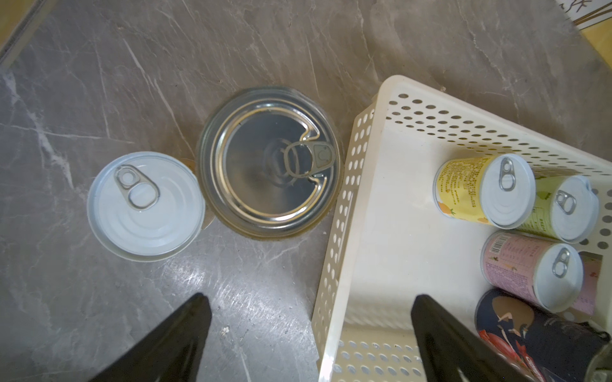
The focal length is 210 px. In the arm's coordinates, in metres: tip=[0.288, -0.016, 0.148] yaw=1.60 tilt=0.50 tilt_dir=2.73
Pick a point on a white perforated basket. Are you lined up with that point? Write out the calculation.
White perforated basket: at (400, 252)
Spot straight below the gripper: (278, 230)
Gap right in the image ≈ 0.153 m
Gap up in the image ≈ -0.035 m
Image right, in the arm's axes = (cos(yaw), sin(yaw)) = (cos(1.60), sin(1.60)) = (-0.029, 1.000)
Image up, in the arm's axes = (-sin(yaw), cos(yaw)) = (-1.000, -0.029)
Move = gap right × image right + gap up × image up = 0.153 × (-0.029, 1.000) + (-0.035) × (-1.000, -0.029) = (0.031, 0.154) m
New position = tip + move = (0.288, -0.016) + (0.031, 0.154) = (0.319, 0.138) m
Distance to move = √(0.031² + 0.154²) = 0.157 m
Lined up (within 0.02 m)? 0.157 ≥ 0.02, so no
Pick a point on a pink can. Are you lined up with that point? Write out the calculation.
Pink can: at (534, 267)
Spot straight below the gripper: (278, 230)
Gap right in the image ≈ 0.287 m
Gap up in the image ≈ -0.043 m
Image right, in the arm's axes = (cos(yaw), sin(yaw)) = (cos(1.60), sin(1.60)) = (-0.029, 1.000)
Image up, in the arm's axes = (-sin(yaw), cos(yaw)) = (-1.000, -0.029)
Move = gap right × image right + gap up × image up = 0.287 × (-0.029, 1.000) + (-0.043) × (-1.000, -0.029) = (0.035, 0.288) m
New position = tip + move = (0.288, -0.016) + (0.035, 0.288) = (0.323, 0.272) m
Distance to move = √(0.035² + 0.288²) = 0.290 m
Lined up (within 0.02 m)? 0.290 ≥ 0.02, so no
